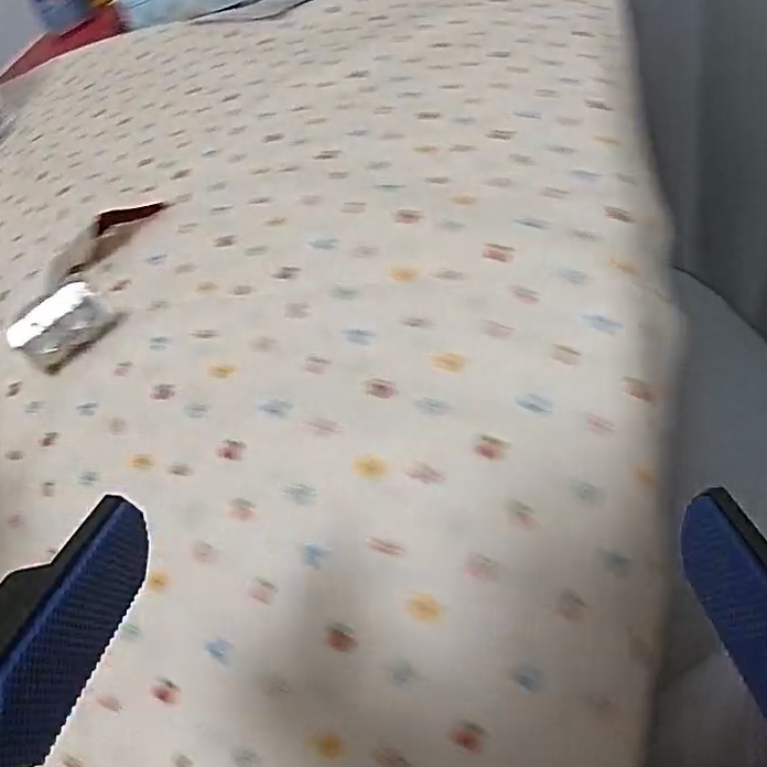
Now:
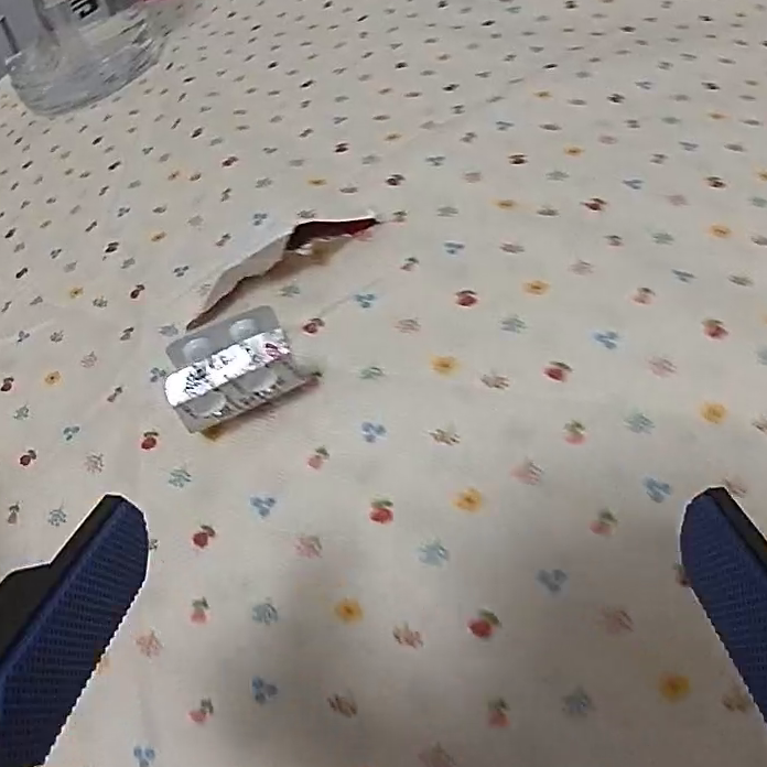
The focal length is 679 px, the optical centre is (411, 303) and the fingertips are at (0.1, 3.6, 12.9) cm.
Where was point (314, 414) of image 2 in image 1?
[121, 342]
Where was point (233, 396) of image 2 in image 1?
[61, 335]
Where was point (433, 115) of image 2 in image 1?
[215, 121]
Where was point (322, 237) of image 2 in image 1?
[124, 222]
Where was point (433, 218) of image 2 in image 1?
[207, 193]
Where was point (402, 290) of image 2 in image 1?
[183, 247]
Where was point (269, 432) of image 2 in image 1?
[88, 362]
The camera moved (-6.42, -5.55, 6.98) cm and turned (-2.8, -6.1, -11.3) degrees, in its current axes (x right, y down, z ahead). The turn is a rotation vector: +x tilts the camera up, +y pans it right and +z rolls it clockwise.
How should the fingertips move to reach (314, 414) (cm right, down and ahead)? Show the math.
Same point in image 1: (121, 342)
Lens distortion: noticeable, but triangulation still works here
Corrected for the turn = (121, 342) rotated by (2.8, 6.1, 11.3) degrees = (204, 260)
Disparity in y = 260 - 414 = -154 px
Pixels from centre = 260 - 303 = -43 px
Depth = (focal length * move down - pixels from centre * move ahead) / disparity = (679 * (-5.55) - (-43) * 6.98) / (-154) = (-3768.45 - (-300.14)) / (-154) = -3468.31 / (-154) = 22.5 cm
Right of the camera = (x - centre x) * depth / focal length = (314 - 411) * 22.5 / 679 = -3.2 cm
Down from the camera = (y - centre y) * depth / focal length = (414 - 303) * 22.5 / 679 = 3.7 cm
Offset = (right, down, depth) - fingertips = (-3.2, 3.7, 22.5) - (0.1, 3.6, 12.9) = (-3.3, 0.1, 9.6) cm
Between the fingers? no
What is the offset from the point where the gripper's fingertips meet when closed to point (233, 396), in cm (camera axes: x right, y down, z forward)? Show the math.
Same point in image 1: (61, 335)
Lens distortion: noticeable, but triangulation still works here
Corrected for the turn = (61, 335) rotated by (2.8, 6.1, 11.3) degrees = (151, 242)
Disparity in y = 242 - 396 = -154 px
Pixels from centre = 242 - 303 = -61 px
Depth = (focal length * move down - pixels from centre * move ahead) / disparity = (679 * (-5.55) - (-61) * 6.98) / (-154) = (-3768.45 - (-425.78)) / (-154) = -3342.67 / (-154) = 21.7 cm
Right of the camera: about -5.9 cm
Down from the camera: about 3.1 cm
Offset = (right, down, depth) - fingertips = (-5.9, 3.1, 21.7) - (0.1, 3.6, 12.9) = (-6.0, -0.5, 8.8) cm
Between the fingers? no
